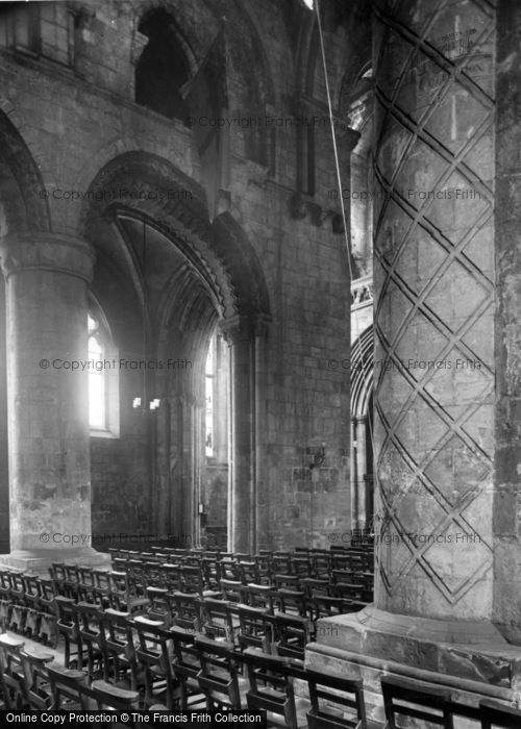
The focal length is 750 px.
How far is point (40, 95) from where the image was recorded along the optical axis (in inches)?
505

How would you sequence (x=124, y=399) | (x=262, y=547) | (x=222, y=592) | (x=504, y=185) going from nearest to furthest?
(x=504, y=185) → (x=222, y=592) → (x=262, y=547) → (x=124, y=399)

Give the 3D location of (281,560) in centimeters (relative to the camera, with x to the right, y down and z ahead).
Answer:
(31, 281, 1072)

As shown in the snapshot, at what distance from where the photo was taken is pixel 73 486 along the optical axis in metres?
12.6

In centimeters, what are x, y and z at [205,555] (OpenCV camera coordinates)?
(-92, 323, 1265)

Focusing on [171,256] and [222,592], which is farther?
[171,256]

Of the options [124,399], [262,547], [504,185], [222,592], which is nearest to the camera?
[504,185]

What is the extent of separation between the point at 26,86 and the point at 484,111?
9.99 meters

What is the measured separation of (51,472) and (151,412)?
11.7m

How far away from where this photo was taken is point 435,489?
471 cm

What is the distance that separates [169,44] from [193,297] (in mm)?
9133

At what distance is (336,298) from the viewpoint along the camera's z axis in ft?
60.1

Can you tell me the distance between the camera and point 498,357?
184 inches

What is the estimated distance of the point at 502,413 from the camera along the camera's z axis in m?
4.62

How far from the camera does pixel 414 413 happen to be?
4.87m

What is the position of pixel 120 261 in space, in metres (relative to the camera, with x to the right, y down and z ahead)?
(-4.34, -3.18, 23.20)

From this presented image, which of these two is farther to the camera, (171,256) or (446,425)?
(171,256)

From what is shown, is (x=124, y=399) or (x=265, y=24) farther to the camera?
(x=124, y=399)

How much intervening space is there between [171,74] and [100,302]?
27.1ft

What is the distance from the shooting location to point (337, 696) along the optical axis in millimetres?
3824

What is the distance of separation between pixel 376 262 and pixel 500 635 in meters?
2.57

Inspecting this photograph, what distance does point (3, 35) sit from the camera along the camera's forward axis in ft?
41.2

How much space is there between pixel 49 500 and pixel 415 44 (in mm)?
9580
